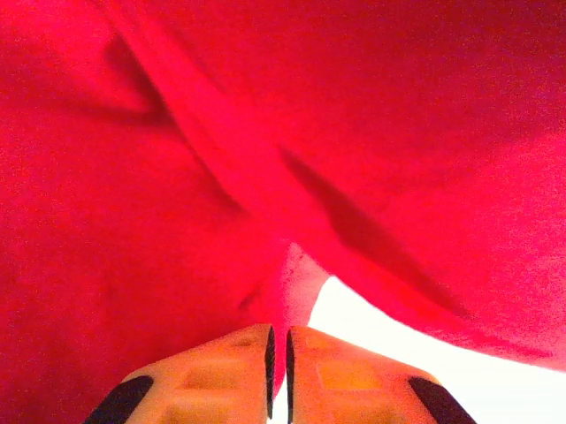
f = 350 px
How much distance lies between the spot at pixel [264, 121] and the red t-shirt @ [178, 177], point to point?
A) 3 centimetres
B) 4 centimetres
A)
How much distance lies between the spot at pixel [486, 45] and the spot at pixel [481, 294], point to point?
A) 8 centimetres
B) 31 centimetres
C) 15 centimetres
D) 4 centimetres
A)
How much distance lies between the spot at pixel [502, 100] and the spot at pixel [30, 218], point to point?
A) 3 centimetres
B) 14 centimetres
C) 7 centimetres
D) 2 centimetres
B)
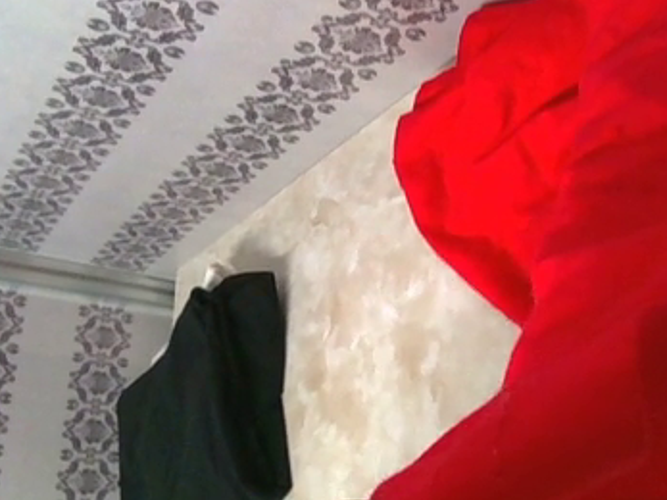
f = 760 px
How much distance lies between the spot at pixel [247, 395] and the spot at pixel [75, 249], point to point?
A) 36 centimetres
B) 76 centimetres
A)
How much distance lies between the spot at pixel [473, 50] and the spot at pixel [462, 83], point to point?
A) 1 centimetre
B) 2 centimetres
B)
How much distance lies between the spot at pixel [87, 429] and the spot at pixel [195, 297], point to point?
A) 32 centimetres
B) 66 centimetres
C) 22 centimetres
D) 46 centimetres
A)
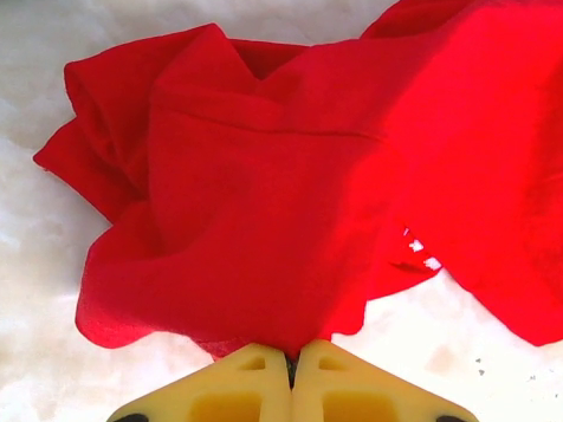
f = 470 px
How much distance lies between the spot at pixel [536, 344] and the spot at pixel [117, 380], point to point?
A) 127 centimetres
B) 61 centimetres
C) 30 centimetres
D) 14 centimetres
C)
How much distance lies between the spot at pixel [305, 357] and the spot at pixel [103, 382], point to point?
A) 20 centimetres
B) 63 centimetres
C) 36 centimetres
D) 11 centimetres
A)
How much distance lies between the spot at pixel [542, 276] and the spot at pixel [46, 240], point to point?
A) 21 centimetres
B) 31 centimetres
B)
